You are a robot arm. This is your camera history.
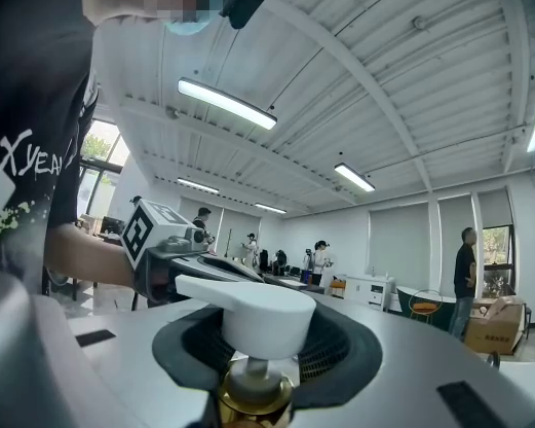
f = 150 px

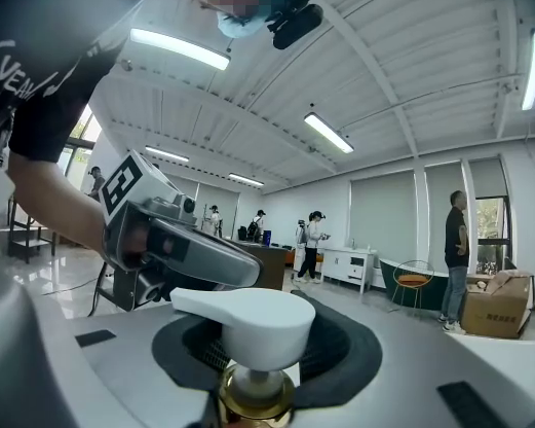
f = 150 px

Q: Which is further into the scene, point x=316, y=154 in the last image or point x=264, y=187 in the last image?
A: Point x=264, y=187 in the last image.
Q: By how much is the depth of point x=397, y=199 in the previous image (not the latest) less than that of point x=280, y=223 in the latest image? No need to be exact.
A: 231 centimetres.
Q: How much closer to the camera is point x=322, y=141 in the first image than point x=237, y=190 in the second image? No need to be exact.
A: 313 centimetres.
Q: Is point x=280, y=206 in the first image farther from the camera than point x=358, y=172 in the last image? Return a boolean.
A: True
